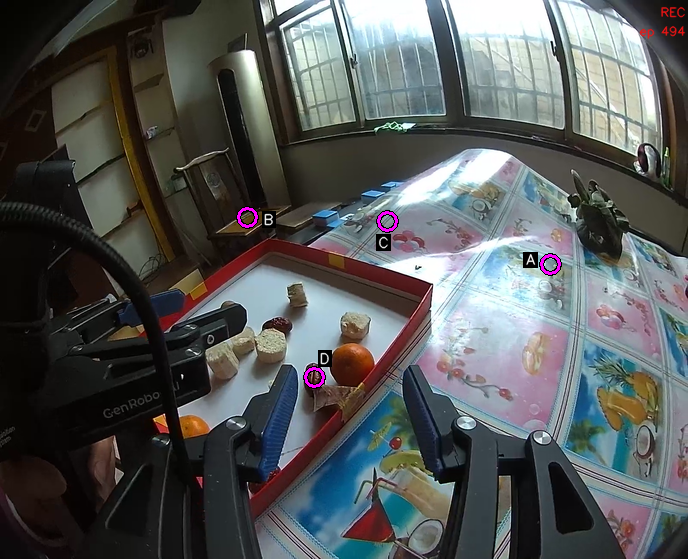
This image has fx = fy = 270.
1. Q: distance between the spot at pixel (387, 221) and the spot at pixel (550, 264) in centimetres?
25.5 centimetres.
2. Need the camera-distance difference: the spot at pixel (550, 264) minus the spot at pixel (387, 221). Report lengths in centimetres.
-10.2 centimetres.
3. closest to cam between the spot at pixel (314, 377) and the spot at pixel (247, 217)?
The spot at pixel (314, 377).
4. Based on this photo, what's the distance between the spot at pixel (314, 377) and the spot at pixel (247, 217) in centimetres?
167.0 centimetres.
